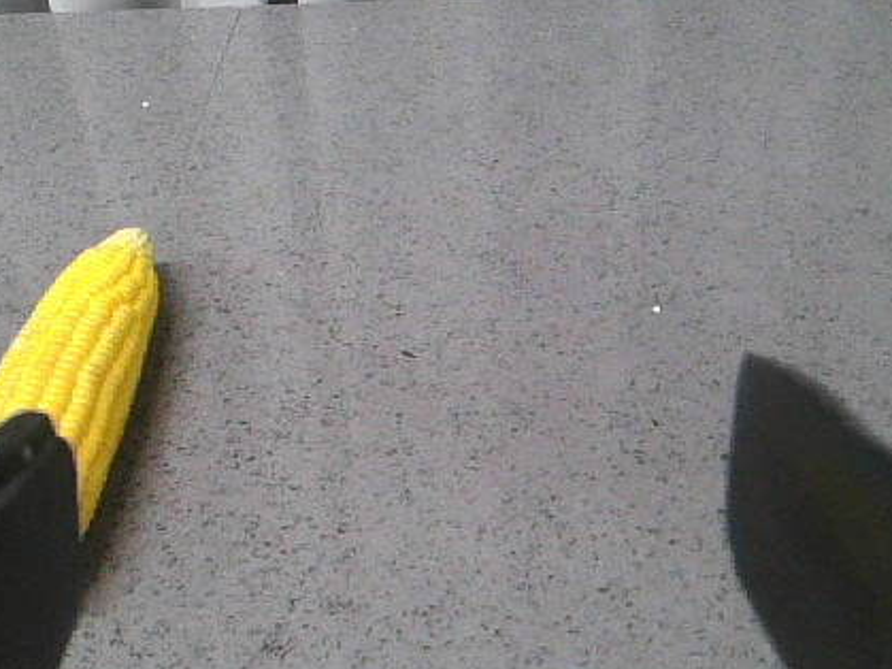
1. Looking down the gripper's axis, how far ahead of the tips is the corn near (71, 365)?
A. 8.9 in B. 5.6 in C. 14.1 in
A
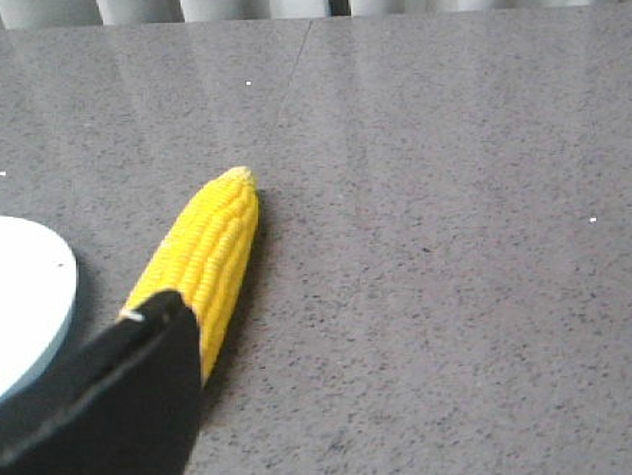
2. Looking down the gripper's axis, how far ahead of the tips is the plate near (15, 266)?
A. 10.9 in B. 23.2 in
A
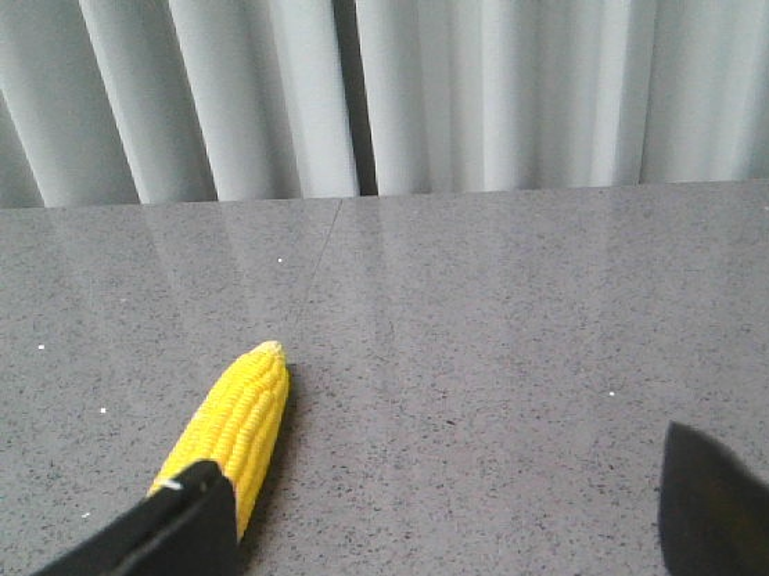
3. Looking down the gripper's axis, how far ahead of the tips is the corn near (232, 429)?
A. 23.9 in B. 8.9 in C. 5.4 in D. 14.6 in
B
